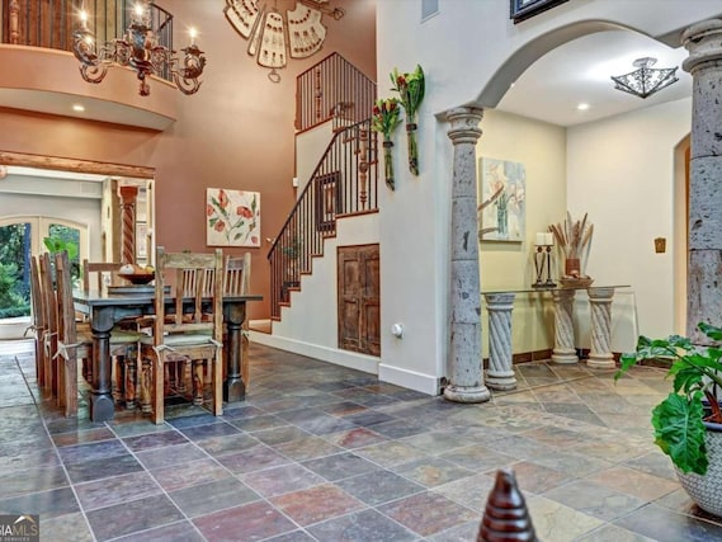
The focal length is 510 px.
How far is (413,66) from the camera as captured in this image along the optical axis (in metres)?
4.45

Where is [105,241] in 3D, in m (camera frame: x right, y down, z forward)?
(-4.75, -0.54, 9.51)

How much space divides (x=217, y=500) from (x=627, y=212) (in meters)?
5.08

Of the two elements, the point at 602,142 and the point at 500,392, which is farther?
the point at 602,142

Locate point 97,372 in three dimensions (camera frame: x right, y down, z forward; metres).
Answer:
(-1.86, 0.72, 3.60)

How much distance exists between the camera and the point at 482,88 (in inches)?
150

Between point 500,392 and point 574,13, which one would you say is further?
point 500,392

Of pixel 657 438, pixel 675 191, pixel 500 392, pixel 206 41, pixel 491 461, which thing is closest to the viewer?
pixel 657 438

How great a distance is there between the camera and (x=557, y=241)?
5.85 metres

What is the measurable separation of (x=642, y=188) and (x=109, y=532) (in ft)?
18.3

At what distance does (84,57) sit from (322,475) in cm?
397

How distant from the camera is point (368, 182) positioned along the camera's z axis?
5464mm

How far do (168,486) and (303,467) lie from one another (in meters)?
0.67

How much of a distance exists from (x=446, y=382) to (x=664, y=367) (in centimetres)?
264

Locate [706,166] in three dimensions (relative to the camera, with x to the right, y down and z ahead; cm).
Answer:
(169, -51, 248)

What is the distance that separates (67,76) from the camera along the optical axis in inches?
232

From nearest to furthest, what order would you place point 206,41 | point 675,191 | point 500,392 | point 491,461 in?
point 491,461 → point 500,392 → point 675,191 → point 206,41

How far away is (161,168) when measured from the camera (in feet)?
24.6

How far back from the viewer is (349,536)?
1989mm

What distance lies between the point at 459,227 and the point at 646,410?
75.9 inches

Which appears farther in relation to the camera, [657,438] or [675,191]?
[675,191]

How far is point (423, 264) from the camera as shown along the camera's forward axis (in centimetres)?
434

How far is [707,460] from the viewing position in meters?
2.00
